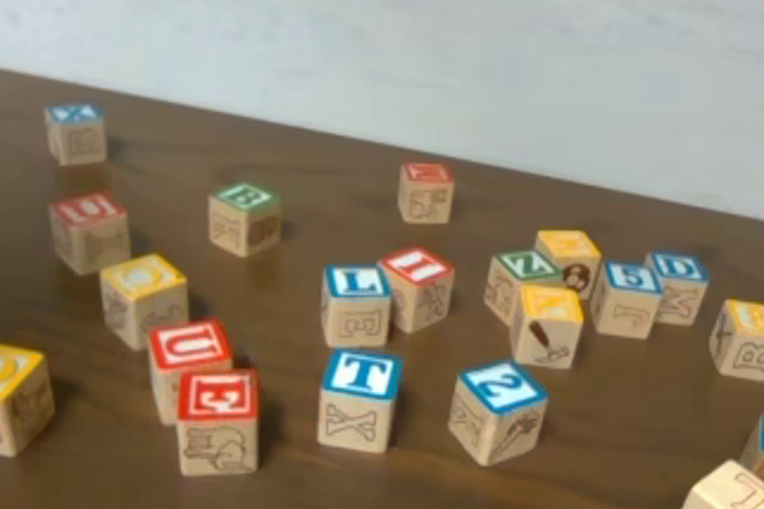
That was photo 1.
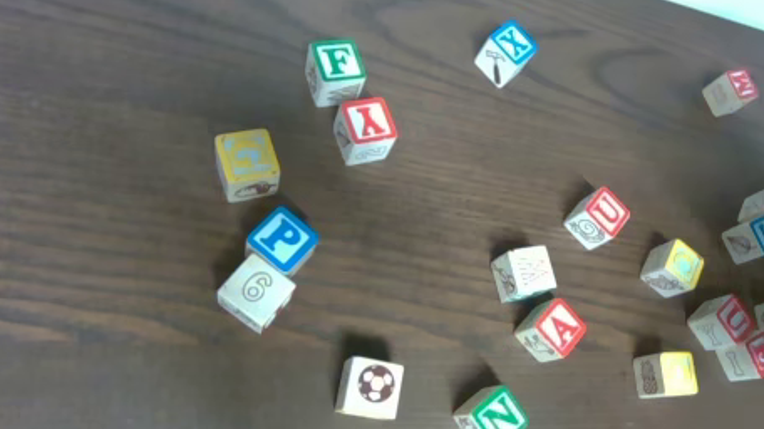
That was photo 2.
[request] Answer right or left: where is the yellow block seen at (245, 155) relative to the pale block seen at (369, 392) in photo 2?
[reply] left
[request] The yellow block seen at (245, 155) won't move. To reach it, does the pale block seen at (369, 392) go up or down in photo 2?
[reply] up
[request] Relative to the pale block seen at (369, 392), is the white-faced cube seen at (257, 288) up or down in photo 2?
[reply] up
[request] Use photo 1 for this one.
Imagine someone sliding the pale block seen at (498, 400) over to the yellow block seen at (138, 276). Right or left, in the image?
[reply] left
